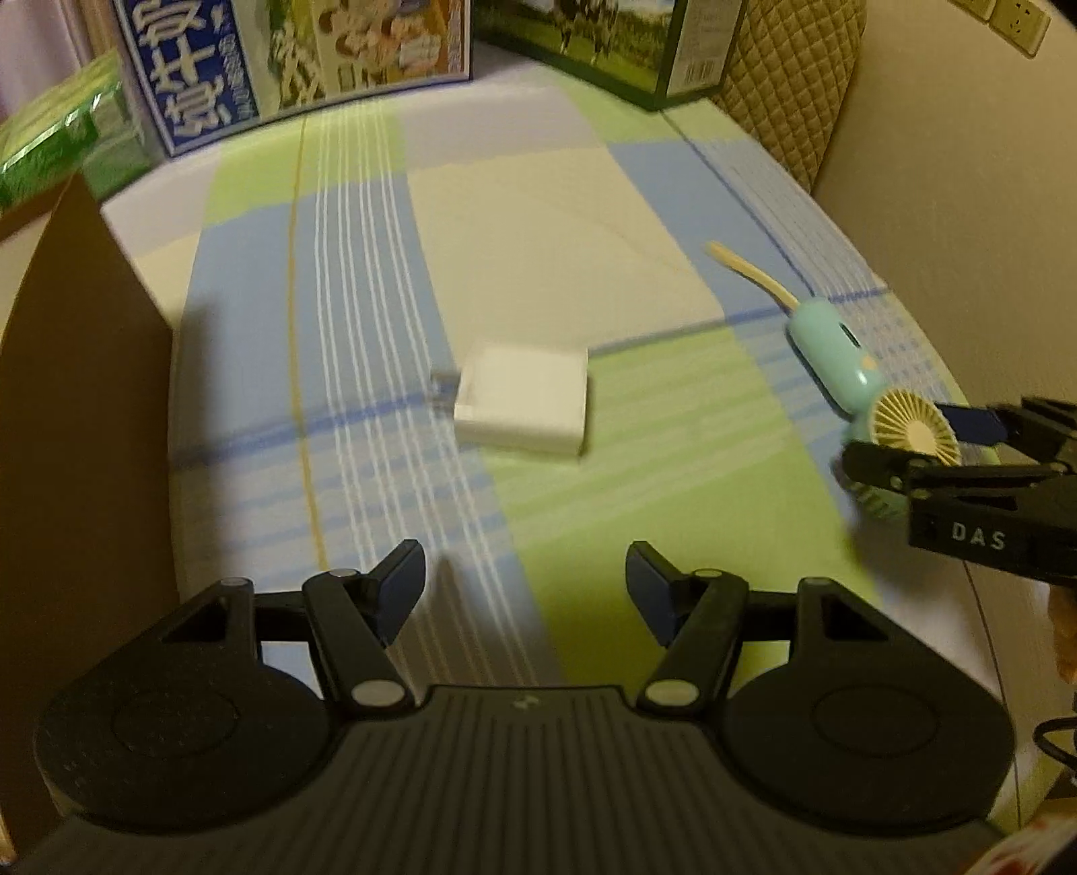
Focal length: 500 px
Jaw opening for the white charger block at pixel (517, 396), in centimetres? About 5.0 centimetres, judging by the image.
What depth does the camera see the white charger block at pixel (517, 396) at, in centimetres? 19.6 centimetres from the camera.
